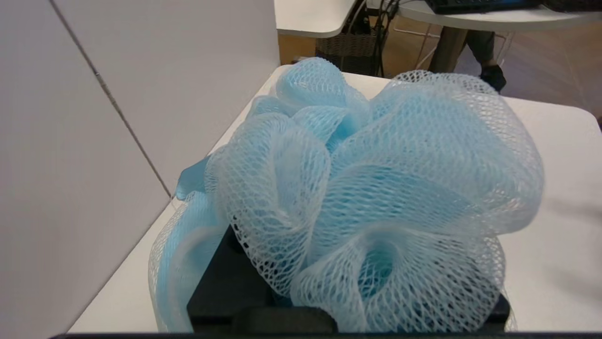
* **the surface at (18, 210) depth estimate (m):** 0.262
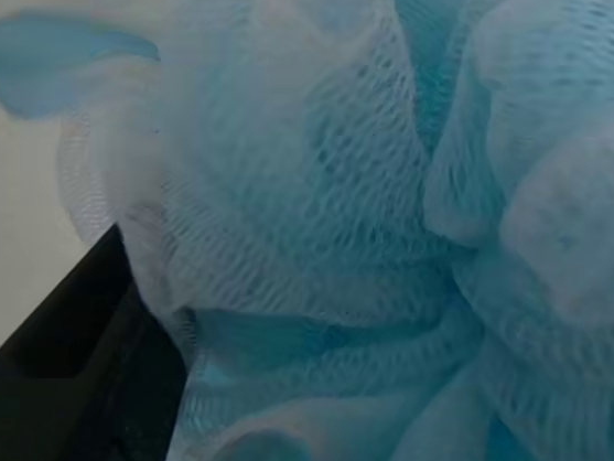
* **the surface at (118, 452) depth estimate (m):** 0.085
